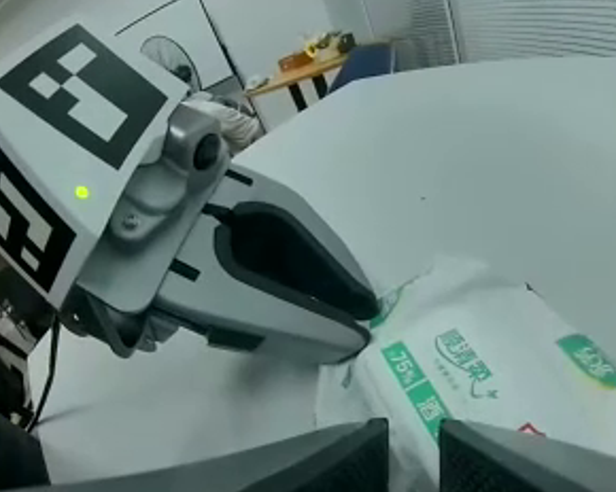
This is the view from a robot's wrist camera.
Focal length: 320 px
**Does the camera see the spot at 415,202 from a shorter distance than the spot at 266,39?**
Yes.

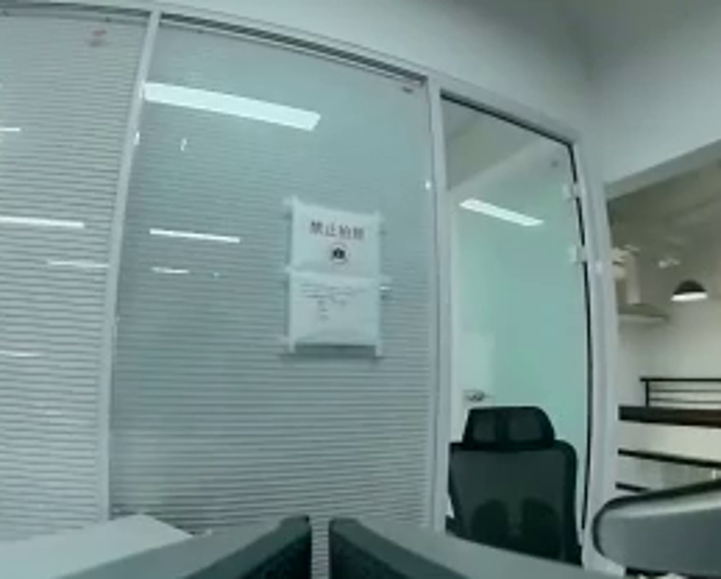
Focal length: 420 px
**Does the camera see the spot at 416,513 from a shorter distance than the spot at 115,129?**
No.

